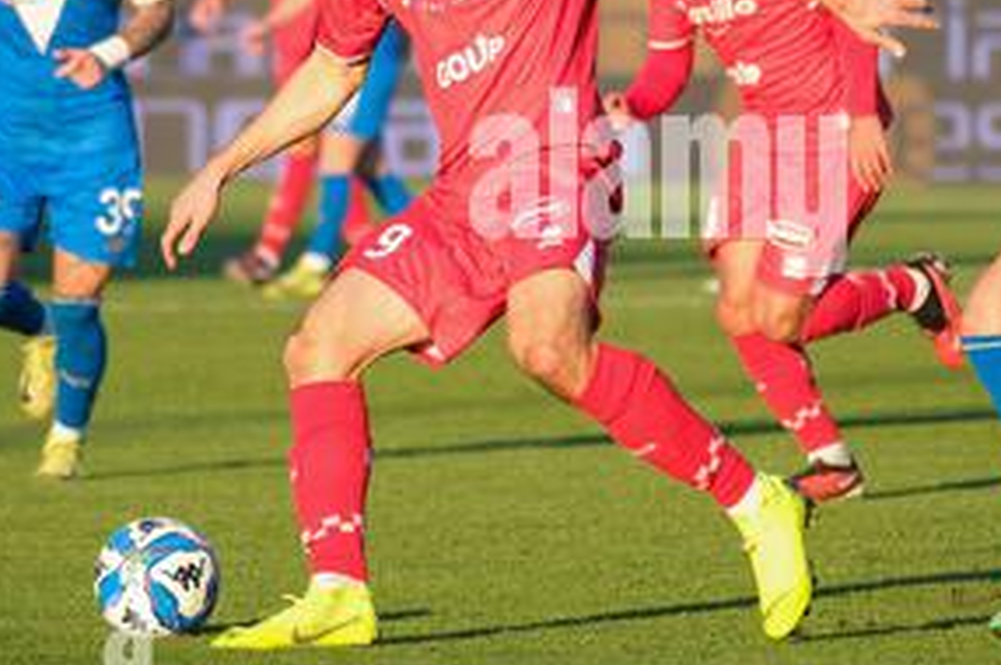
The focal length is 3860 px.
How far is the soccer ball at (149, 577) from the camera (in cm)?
917.2
